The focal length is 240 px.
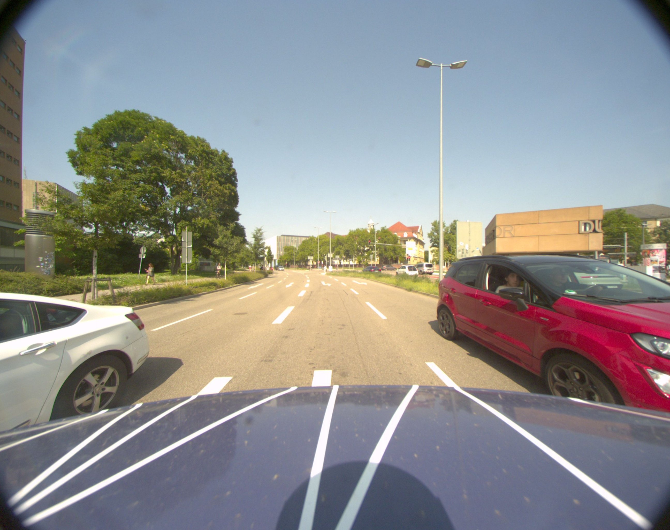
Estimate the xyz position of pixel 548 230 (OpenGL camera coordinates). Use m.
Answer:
(23.75, 4.15, -26.35)

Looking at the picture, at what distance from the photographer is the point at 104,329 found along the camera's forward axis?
8.91ft

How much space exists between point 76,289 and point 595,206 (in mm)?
43387

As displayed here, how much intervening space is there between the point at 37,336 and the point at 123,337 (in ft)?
2.35

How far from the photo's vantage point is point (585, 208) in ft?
81.8

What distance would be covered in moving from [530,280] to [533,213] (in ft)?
104

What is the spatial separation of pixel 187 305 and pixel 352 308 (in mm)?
7839

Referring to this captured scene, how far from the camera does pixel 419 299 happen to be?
10704 millimetres

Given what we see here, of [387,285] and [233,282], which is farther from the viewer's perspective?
[233,282]

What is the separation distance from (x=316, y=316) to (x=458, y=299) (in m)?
4.87

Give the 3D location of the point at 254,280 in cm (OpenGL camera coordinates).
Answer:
(-908, -148, -2613)

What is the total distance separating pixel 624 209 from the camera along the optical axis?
3102 inches

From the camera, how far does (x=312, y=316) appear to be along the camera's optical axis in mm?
7903

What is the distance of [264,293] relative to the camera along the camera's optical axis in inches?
588

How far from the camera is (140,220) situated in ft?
84.9

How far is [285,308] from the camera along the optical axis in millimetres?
9434

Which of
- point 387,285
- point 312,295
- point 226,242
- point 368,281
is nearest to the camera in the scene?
point 312,295

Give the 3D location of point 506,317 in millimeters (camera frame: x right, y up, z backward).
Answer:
(2186, -634, -3019)

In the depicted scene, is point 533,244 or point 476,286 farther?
point 533,244

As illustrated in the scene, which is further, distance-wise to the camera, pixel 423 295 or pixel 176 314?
pixel 423 295

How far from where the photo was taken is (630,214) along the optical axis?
76.8 meters

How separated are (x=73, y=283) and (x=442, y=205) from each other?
20.2m

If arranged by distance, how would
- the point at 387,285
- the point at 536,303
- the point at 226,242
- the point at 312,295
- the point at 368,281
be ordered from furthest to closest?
the point at 368,281, the point at 226,242, the point at 387,285, the point at 312,295, the point at 536,303
